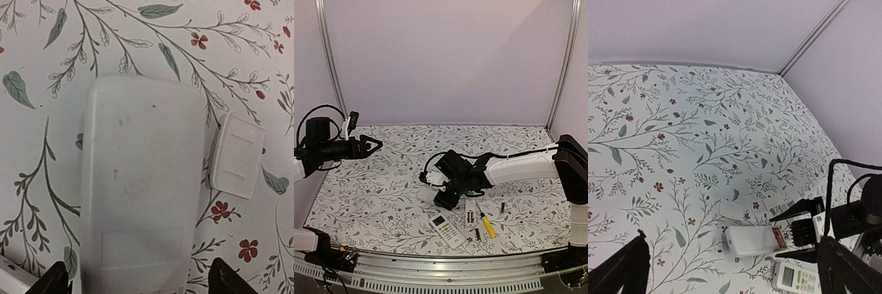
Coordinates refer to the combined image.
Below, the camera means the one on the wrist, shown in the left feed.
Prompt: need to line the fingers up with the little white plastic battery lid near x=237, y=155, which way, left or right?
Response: right

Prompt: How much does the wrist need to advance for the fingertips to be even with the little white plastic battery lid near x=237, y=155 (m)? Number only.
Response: 0.064

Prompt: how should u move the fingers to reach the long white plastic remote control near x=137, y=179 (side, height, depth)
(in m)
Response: 0.000 left; 0.035 up; 0.021 forward

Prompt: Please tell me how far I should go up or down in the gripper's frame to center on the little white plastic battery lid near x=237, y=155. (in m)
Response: 0.024 up

